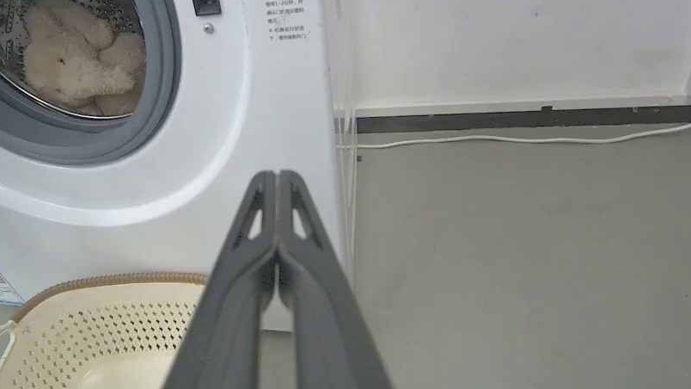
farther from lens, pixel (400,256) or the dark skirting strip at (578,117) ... the dark skirting strip at (578,117)
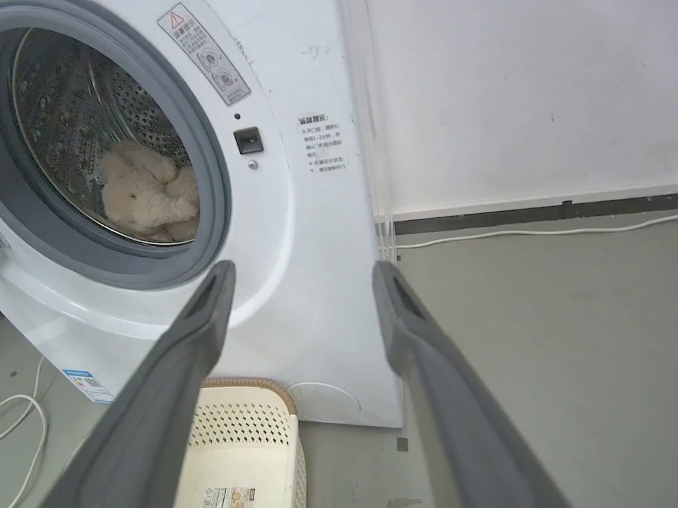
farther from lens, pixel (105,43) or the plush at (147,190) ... the plush at (147,190)
